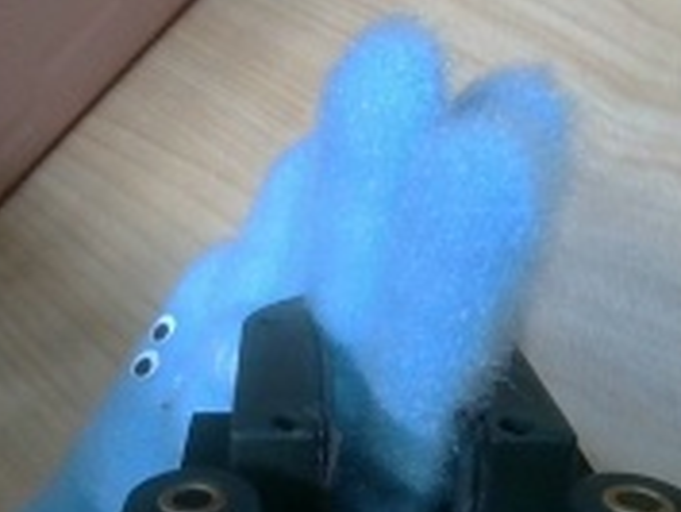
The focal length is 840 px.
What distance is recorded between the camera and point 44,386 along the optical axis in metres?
0.209

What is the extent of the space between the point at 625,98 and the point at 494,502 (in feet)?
0.463

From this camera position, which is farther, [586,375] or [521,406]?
[586,375]

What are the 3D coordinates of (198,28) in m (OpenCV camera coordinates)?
(-0.044, -0.068, 0.258)

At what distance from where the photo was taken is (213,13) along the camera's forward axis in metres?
0.259

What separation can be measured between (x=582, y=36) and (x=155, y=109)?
0.118 metres

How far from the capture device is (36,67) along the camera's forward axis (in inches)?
9.18

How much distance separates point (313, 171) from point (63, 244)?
15.1 cm

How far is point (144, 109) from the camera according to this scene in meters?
0.248

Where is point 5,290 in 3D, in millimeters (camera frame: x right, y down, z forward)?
(-95, 10, 231)

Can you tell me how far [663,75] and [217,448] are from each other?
152 mm

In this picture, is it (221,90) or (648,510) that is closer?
(648,510)

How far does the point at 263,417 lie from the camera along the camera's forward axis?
0.244 feet

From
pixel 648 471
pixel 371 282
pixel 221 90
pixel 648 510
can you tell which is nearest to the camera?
pixel 648 510

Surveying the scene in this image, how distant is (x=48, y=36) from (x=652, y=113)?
0.514ft

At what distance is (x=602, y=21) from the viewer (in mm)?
207

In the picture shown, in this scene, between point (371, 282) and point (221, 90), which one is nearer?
point (371, 282)

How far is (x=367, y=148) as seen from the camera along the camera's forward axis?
94mm

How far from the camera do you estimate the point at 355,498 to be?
0.290 feet

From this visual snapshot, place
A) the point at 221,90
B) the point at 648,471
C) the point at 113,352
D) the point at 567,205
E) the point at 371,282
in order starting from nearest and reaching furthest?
the point at 371,282, the point at 648,471, the point at 567,205, the point at 113,352, the point at 221,90

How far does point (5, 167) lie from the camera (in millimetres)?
243

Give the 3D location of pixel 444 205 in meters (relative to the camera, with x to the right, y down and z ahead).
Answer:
(0.010, -0.005, 0.087)
